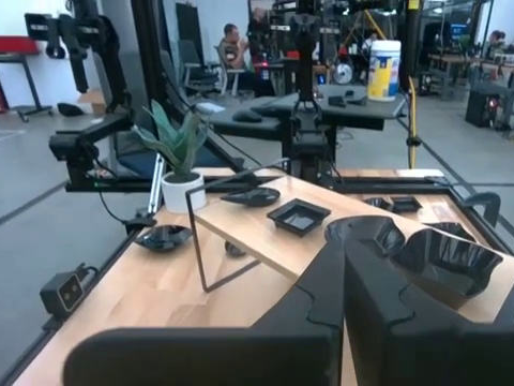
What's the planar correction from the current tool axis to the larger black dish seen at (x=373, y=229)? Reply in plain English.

Aligning the claw with the larger black dish seen at (x=373, y=229) in the gripper's own frame takes 0.063 metres to the right and 0.123 metres down.

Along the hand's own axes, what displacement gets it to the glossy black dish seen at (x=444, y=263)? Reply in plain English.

Reaching the glossy black dish seen at (x=444, y=263) means the fingers travel 0.133 metres to the right, 0.140 metres down and 0.224 metres forward.

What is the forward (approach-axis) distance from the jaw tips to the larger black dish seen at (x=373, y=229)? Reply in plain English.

The along-axis distance from the fingertips to the larger black dish seen at (x=373, y=229) works out to 0.268 metres.

